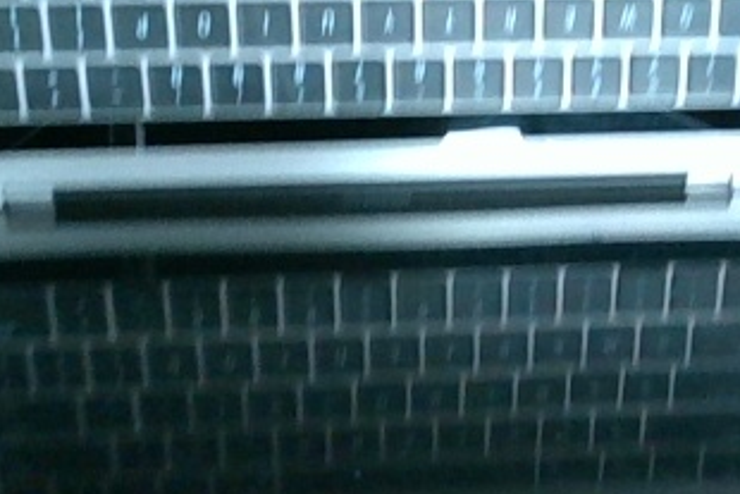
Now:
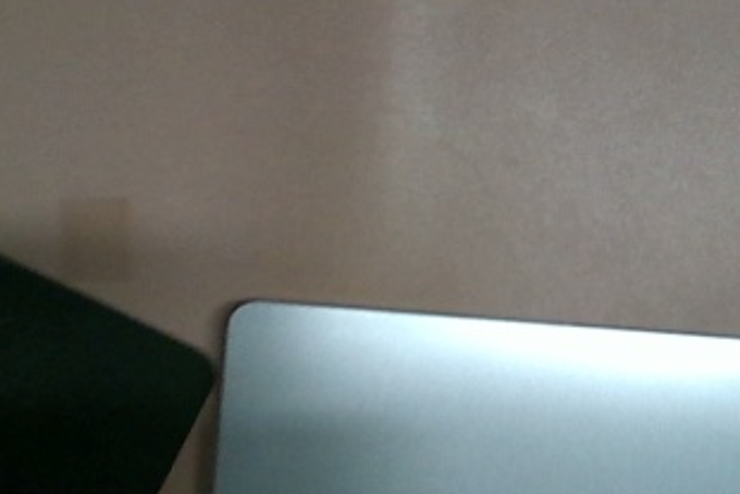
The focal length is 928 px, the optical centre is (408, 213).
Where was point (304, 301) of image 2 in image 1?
out of view
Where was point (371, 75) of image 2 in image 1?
out of view
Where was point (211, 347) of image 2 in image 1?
out of view
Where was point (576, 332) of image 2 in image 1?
out of view
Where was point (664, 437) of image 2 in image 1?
out of view
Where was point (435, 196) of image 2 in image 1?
out of view
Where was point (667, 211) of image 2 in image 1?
out of view
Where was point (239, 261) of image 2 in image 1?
out of view
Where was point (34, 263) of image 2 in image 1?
out of view
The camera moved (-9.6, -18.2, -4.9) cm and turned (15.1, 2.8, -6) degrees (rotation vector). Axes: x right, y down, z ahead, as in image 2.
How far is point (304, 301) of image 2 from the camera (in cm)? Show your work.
In image 1: out of view, so can't triangulate
Depth by eye ≈ 33.0 cm
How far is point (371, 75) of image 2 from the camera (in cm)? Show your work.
In image 1: out of view, so can't triangulate
Depth by eye ≈ 33.2 cm
